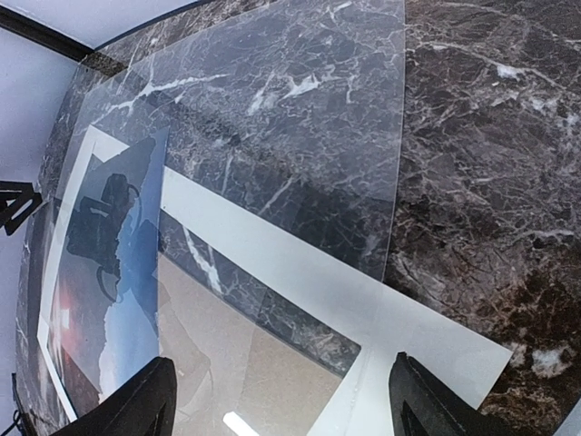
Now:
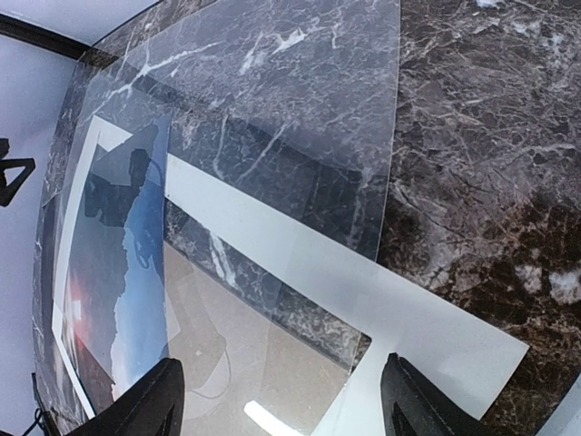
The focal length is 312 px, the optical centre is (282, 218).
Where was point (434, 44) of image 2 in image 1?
[450, 112]
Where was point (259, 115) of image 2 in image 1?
[265, 163]
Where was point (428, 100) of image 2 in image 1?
[439, 173]
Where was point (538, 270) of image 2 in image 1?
[523, 347]
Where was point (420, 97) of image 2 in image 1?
[431, 169]
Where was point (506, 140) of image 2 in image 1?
[509, 222]
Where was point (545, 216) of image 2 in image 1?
[536, 298]
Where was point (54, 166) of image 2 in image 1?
[48, 171]
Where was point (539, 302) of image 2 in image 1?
[521, 374]
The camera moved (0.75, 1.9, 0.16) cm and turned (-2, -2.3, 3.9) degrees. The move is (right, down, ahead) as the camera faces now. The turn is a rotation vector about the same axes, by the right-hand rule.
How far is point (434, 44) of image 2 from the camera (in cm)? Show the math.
In image 1: (450, 112)
Lens distortion: too large to triangulate
Depth by eye ≈ 9.9 cm
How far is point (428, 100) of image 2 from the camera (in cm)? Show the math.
In image 1: (439, 173)
Lens distortion: too large to triangulate
Depth by eye ≈ 10.0 cm
